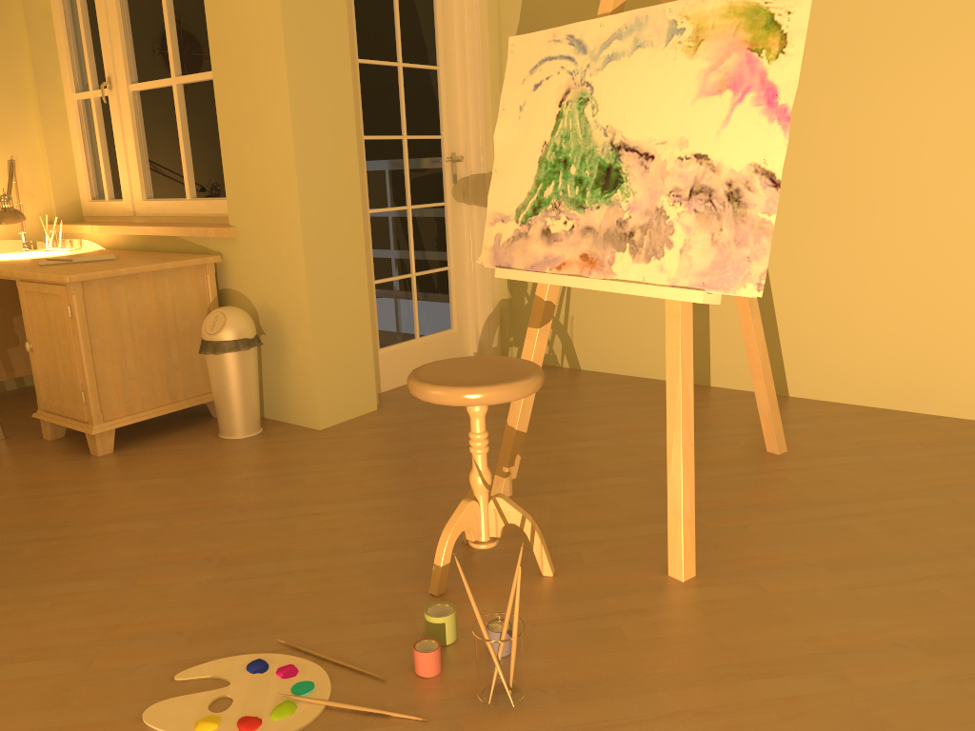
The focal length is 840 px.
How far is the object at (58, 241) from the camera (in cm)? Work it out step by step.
Opposite edges: (45, 241), (82, 241)
True span ≈ 18.6 cm
Span in the image = 82 - 45 = 37 px
Distance from the camera = focal length * true span / span in the image = 840 * 18.6 / 37 = 422.3 cm
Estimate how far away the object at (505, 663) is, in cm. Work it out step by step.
Opposite edges: (498, 611), (498, 707)
True span ≈ 19.3 cm
Span in the image = 707 - 611 = 96 px
Distance from the camera = focal length * true span / span in the image = 840 * 19.3 / 96 = 168.9 cm
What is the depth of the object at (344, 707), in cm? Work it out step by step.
Opposite edges: (279, 695), (424, 720)
True span ≈ 29.6 cm
Span in the image = sqrt((424 - 279)^2 + (720 - 695)^2) = 147 px
Distance from the camera = focal length * true span / span in the image = 840 * 29.6 / 147 = 169.1 cm
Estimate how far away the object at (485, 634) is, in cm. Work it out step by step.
Opposite edges: (454, 555), (493, 692)
True span ≈ 28.9 cm
Span in the image = sqrt((493 - 454)^2 + (692 - 555)^2) = 142 px
Distance from the camera = focal length * true span / span in the image = 840 * 28.9 / 142 = 171.0 cm
